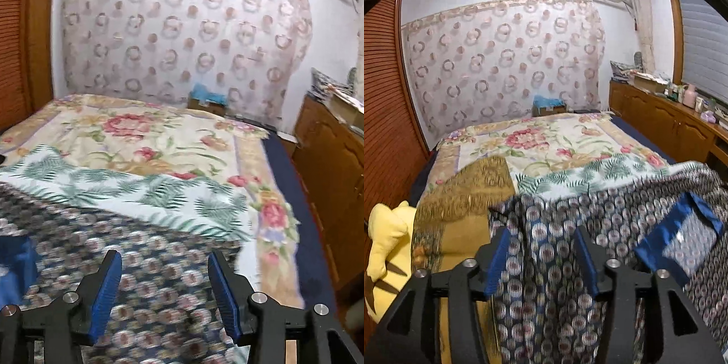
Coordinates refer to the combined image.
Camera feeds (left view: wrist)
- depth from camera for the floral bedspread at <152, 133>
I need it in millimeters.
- Looks like 1016mm.
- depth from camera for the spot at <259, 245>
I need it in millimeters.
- Looks like 552mm.
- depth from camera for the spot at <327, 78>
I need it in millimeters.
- Looks like 1459mm.
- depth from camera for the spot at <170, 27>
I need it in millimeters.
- Looks like 1522mm.
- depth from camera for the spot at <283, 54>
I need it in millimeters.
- Looks like 1488mm.
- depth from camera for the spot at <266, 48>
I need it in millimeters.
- Looks like 1499mm.
